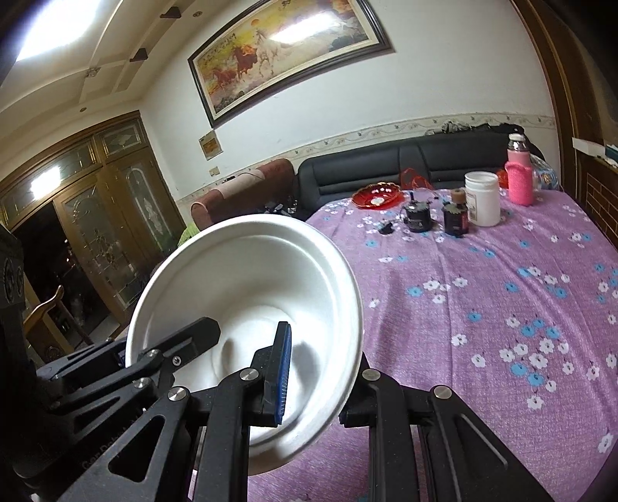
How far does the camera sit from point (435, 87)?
1.100m

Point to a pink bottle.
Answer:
(520, 182)

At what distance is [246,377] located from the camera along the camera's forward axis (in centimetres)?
7.5

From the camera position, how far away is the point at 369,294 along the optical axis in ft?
1.242

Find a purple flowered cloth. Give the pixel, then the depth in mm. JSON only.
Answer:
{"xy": [502, 309], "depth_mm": 239}

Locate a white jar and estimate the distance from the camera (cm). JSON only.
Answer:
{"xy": [482, 203], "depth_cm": 38.7}

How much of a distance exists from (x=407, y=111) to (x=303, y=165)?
0.923 meters

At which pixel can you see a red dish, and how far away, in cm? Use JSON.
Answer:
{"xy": [377, 195], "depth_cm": 75.0}

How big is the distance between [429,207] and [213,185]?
266.8 centimetres

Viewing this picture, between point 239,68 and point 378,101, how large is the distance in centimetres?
132.8

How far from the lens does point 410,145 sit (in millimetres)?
1308

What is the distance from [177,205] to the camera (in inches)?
122.02

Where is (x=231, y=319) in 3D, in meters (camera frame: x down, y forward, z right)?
(0.035, 0.148, -0.048)

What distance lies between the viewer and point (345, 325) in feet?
0.269

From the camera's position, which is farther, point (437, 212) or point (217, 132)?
point (217, 132)

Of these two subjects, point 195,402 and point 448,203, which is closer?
point 195,402

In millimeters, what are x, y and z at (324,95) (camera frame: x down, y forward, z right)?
(-1334, 1507, 152)

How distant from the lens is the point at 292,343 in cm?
12.7

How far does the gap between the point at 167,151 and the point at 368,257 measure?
3378mm

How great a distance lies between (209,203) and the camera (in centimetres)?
132.9

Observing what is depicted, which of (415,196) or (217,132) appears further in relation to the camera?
(217,132)
